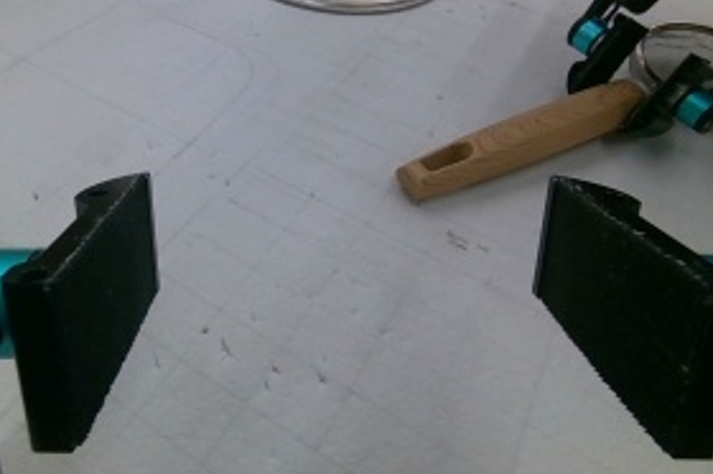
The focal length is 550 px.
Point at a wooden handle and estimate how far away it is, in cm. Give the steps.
Location: (584, 115)
Edge pixels: (513, 119), (530, 161)
Apparent span = √((530 − 513)² + (161 − 119)²) = 45 px
Real span ≈ 1.9 cm
Depth = focal length × real span ÷ apparent span = 550 × 1.9 ÷ 45 = 23.2 cm
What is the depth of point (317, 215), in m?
0.21
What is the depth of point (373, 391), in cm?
16.3
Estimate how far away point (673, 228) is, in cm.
21.5
